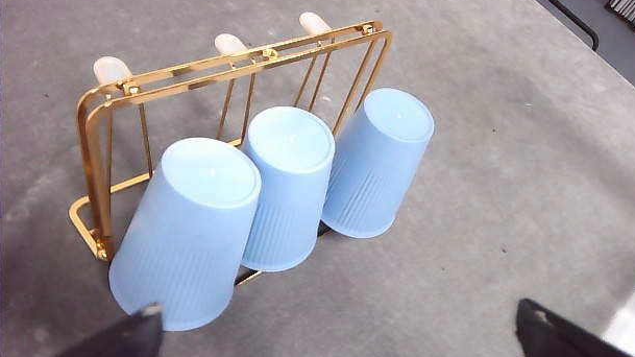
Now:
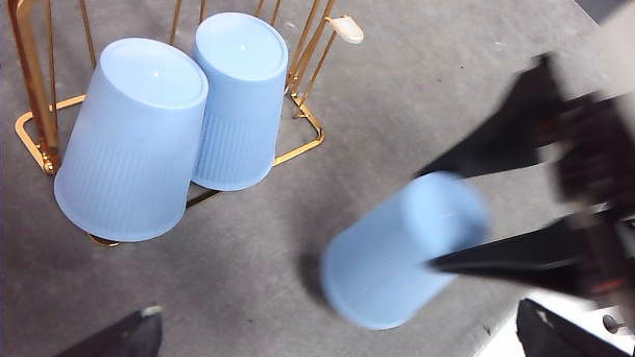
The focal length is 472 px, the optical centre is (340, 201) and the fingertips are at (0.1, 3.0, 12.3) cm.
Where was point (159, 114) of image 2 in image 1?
[215, 214]
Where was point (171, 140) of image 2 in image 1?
[224, 235]
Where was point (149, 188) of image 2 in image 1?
[202, 280]
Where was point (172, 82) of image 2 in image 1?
[227, 181]
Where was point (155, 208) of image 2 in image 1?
[207, 298]
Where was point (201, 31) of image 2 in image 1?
[253, 127]
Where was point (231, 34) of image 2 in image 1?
[281, 129]
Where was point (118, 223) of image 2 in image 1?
[171, 314]
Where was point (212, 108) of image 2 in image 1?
[262, 198]
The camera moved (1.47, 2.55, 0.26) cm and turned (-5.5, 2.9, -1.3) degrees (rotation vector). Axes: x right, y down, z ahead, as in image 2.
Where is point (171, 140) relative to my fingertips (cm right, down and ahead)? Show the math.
In image 1: (224, 235)
Lens distortion: small
With the camera's turn undone = (224, 235) rotated by (5.5, -2.9, 1.3) degrees = (198, 187)
Disparity in y = 187 - 140 = 47 px
Pixels from centre = 187 - 201 = -14 px
Depth = (focal length * move down - pixels from centre * move ahead) / disparity = (472 * 2.55 - (-14) * 0.26) / 47 = (1203.6 - (-3.64)) / 47 = 1207.24 / 47 = 25.7 cm
Right of the camera = (x - centre x) * depth / focal length = (171 - 340) * 25.7 / 472 = -9.2 cm
Down from the camera = (y - centre y) * depth / focal length = (140 - 201) * 25.7 / 472 = -3.3 cm
Offset = (right, down, depth) - fingertips = (-9.2, -3.3, 25.7) - (0.1, 3.0, 12.3) = (-9.3, -6.3, 13.4) cm
Would the fingertips close on that exact spot? no
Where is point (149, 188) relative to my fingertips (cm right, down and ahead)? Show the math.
In image 1: (202, 280)
Lens distortion: small
With the camera's turn undone = (202, 280) rotated by (5.5, -2.9, 1.3) degrees = (176, 231)
Disparity in y = 231 - 188 = 43 px
Pixels from centre = 231 - 201 = 30 px
Depth = (focal length * move down - pixels from centre * move ahead) / disparity = (472 * 2.55 - 30 * 0.26) / 43 = (1203.6 - 7.8) / 43 = 1195.8 / 43 = 27.8 cm
Right of the camera = (x - centre x) * depth / focal length = (149 - 340) * 27.8 / 472 = -11.2 cm
Down from the camera = (y - centre y) * depth / focal length = (188 - 201) * 27.8 / 472 = -0.8 cm
Offset = (right, down, depth) - fingertips = (-11.2, -0.8, 27.8) - (0.1, 3.0, 12.3) = (-11.3, -3.8, 15.5) cm
Would the fingertips close on that exact spot? no
